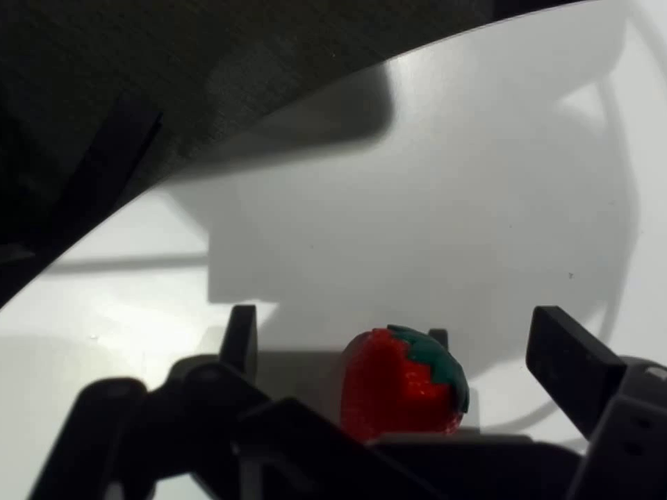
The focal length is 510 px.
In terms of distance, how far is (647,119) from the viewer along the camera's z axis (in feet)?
0.748

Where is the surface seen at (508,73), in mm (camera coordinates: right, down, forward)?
(72, -73, 217)

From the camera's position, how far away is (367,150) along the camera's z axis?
209 millimetres

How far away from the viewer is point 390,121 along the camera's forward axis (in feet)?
0.690

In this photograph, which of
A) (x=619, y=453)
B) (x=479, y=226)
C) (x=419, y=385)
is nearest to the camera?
(x=619, y=453)

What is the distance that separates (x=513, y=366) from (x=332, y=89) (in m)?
0.140

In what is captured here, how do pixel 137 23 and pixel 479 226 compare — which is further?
pixel 137 23

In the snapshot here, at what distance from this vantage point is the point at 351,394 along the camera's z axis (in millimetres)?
188

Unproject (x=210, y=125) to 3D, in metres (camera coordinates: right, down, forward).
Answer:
(-0.239, -0.243, 0.980)

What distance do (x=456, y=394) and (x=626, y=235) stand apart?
113 mm

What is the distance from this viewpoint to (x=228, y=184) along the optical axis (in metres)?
0.201

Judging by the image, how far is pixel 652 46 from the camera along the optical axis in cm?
22.6

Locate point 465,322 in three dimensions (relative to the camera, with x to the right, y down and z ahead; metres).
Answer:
(0.056, 0.031, 0.221)

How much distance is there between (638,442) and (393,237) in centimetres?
13.2

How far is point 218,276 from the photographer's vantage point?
0.665 feet

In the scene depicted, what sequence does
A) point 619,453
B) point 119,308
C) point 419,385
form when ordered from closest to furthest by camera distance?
point 619,453 < point 419,385 < point 119,308

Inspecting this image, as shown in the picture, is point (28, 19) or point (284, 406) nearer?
point (284, 406)

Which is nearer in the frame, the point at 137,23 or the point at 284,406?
the point at 284,406

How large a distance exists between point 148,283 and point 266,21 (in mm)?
908

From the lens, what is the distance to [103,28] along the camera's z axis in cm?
93.6

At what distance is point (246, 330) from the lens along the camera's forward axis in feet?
0.445

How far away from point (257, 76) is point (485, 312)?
87.3cm

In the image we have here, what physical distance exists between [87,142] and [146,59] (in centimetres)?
19.5
